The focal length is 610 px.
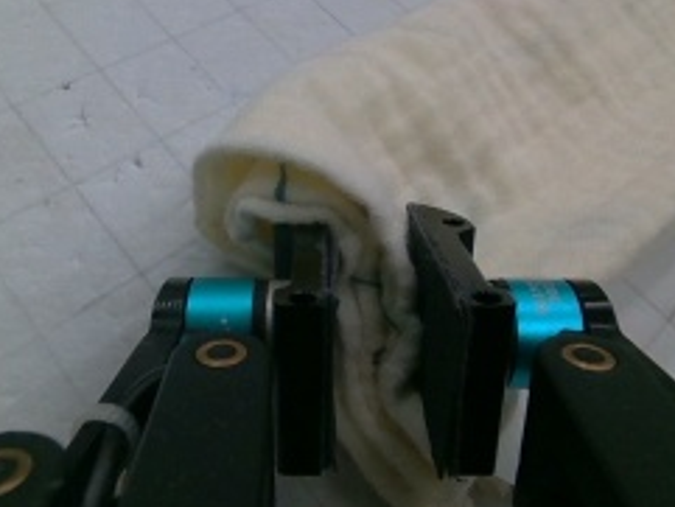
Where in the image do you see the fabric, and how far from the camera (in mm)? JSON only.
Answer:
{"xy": [581, 133], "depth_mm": 142}

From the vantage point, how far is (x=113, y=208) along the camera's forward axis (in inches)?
4.56

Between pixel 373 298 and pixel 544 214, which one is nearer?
pixel 373 298

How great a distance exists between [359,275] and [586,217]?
54 millimetres

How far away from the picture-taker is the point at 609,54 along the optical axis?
0.160 metres

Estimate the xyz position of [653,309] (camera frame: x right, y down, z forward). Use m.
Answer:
(0.066, 0.012, 0.130)

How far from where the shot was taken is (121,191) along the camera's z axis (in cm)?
11.8

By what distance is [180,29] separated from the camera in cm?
14.3

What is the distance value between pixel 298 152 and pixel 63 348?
2.04 inches

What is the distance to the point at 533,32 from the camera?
0.153 m

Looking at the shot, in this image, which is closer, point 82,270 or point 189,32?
point 82,270

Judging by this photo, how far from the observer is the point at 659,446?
0.194 ft

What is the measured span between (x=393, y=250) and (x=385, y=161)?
25 mm

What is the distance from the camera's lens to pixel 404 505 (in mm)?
85

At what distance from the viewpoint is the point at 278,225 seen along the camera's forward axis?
0.094 metres

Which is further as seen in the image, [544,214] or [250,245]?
[544,214]

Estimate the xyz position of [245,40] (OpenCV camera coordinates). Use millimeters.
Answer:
(-23, -52, 146)

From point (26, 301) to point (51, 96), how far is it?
0.157ft
